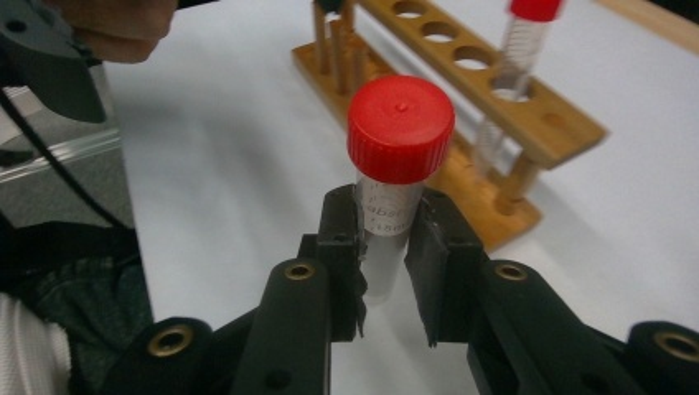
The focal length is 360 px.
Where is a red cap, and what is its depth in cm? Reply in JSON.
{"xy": [401, 111], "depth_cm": 5.7}
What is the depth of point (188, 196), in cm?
24.9
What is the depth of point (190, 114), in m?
0.300
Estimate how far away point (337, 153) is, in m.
0.272
